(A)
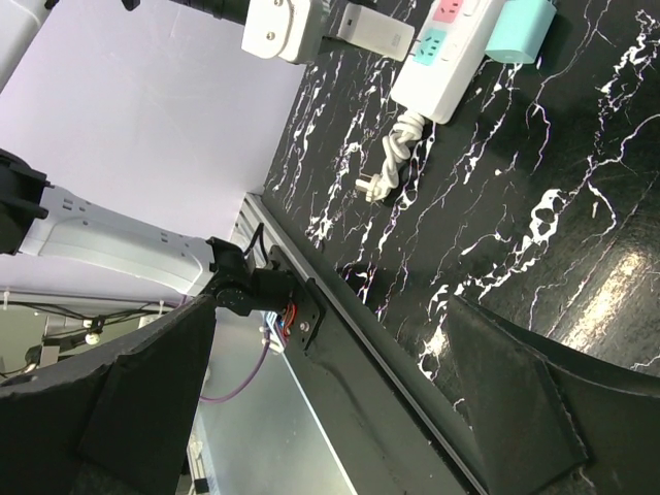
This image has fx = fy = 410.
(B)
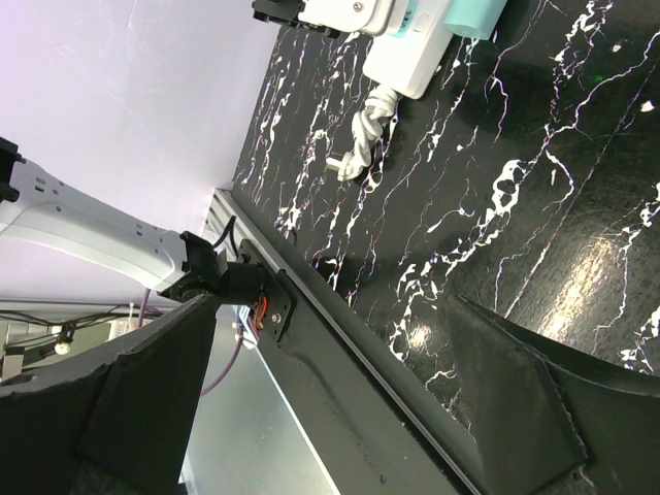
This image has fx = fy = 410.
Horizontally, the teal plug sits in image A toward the right.
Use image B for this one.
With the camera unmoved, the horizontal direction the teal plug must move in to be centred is left.
